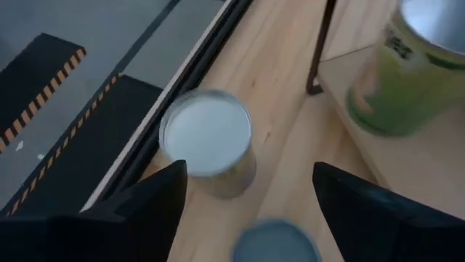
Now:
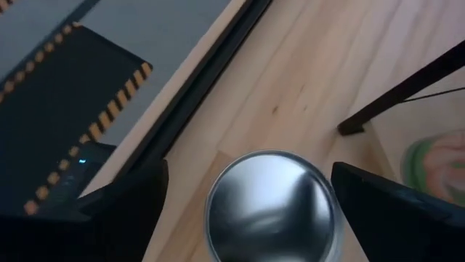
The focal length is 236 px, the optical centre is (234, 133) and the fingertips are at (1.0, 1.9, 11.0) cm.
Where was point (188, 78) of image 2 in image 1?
[184, 71]
